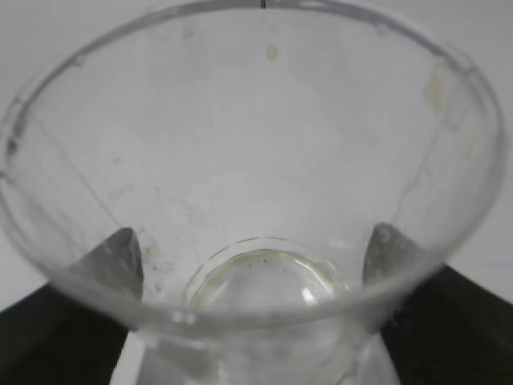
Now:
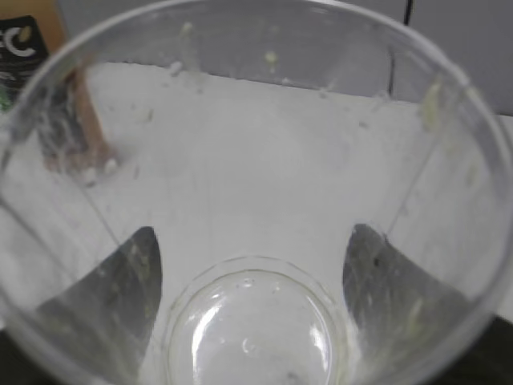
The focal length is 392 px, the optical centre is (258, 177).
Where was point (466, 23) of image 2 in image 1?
out of view
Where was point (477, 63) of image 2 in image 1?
out of view
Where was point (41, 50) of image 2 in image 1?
out of view
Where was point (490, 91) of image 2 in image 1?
out of view
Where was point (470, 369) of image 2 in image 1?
on the gripper
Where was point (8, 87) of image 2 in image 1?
out of view
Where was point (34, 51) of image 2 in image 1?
out of view
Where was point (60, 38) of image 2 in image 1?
out of view
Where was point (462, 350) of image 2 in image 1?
on the gripper
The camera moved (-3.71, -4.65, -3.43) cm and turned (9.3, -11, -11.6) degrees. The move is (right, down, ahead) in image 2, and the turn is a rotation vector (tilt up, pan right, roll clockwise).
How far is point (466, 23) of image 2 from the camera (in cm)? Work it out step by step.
Same point in image 1: out of view, so can't triangulate
Estimated depth ≈ 31.9 cm
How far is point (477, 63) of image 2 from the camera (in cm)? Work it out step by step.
Same point in image 1: out of view, so can't triangulate
Estimated depth ≈ 33.4 cm
